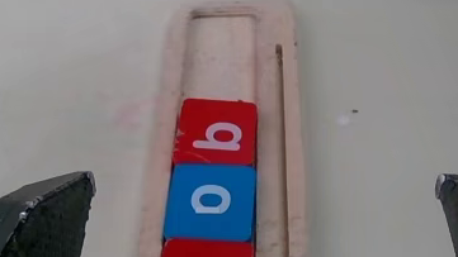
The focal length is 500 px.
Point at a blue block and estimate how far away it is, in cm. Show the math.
Location: (211, 198)
Endpoints: (167, 200), (254, 204)
Apparent size = √((254 − 167)² + (204 − 200)²) = 87 px
True size ≈ 3.0 cm
Distance from the camera = focal length × true size ÷ apparent size = 500 × 3.0 ÷ 87 = 17.2 cm
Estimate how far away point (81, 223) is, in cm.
9.3
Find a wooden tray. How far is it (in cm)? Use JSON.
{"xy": [239, 56], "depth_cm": 22.1}
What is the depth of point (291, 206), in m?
0.175
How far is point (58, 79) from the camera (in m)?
0.222
